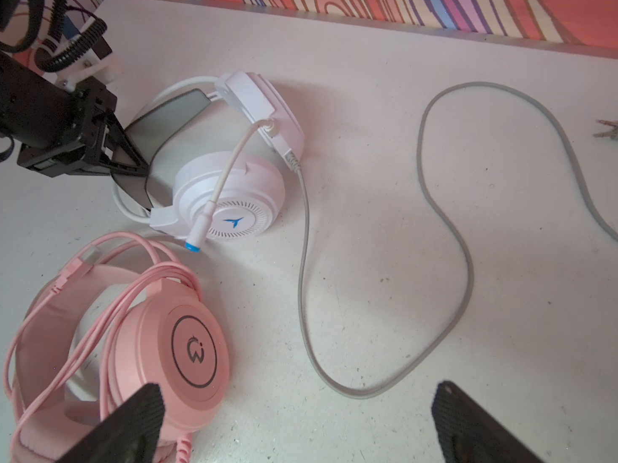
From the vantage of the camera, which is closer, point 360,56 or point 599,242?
point 599,242

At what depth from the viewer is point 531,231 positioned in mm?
264

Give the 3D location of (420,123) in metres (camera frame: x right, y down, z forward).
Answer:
(0.122, -0.112, 0.323)

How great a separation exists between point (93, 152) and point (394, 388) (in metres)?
0.342

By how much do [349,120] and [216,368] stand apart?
0.282 meters

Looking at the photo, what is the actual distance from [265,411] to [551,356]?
23.4 cm

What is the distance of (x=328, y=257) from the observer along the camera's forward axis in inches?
11.13

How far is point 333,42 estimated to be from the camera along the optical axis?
0.390m

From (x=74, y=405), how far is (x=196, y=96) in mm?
318

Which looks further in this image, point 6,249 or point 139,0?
point 139,0

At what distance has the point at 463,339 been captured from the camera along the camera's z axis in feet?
0.789

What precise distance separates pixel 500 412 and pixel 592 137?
25.8 centimetres

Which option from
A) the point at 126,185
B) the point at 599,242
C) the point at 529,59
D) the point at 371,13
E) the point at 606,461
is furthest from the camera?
the point at 371,13

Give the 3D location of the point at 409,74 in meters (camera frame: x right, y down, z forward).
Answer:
(0.120, -0.178, 0.350)

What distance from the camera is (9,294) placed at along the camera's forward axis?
32.4 cm

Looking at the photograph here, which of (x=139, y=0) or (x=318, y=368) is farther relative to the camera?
(x=139, y=0)

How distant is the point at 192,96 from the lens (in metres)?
0.348

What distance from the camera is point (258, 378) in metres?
0.252

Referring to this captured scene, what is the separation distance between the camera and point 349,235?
28.8 cm

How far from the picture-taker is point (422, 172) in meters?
0.301

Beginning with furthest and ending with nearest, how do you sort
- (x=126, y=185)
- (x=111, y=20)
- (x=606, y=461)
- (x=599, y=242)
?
(x=111, y=20) > (x=126, y=185) > (x=599, y=242) > (x=606, y=461)

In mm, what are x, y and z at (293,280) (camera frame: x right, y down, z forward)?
(-17, 45, 279)

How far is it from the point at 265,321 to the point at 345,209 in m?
0.133
